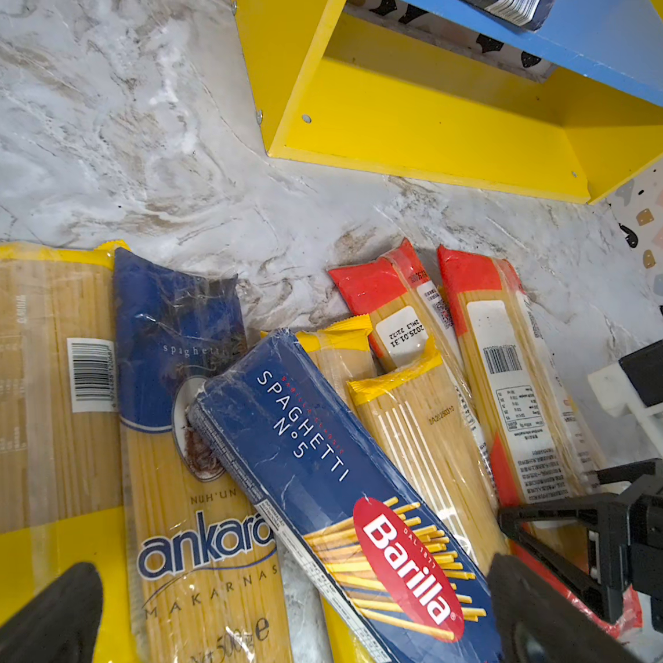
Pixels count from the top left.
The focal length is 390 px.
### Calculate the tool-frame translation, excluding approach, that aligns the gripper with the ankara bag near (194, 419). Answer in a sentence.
The sideways and vertical offset from the gripper's axis to the ankara bag near (194, 419) is 5.3 centimetres to the left and 2.9 centimetres down.

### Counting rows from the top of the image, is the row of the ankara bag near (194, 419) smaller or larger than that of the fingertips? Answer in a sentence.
The row number is smaller for the ankara bag near (194, 419).

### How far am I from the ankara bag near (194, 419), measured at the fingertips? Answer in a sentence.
From the end effector fingertips to the ankara bag near (194, 419) it is 12.7 centimetres.

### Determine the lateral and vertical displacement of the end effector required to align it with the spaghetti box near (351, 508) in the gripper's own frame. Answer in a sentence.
In the gripper's own frame, pointing the fingers straight at the spaghetti box near (351, 508) calls for a shift of 2.9 centimetres to the right and 6.7 centimetres down.

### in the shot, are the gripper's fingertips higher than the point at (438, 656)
Yes.

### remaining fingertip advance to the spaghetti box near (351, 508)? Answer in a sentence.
For the fingertips to be even with the spaghetti box near (351, 508), the arm must advance 8.8 centimetres.

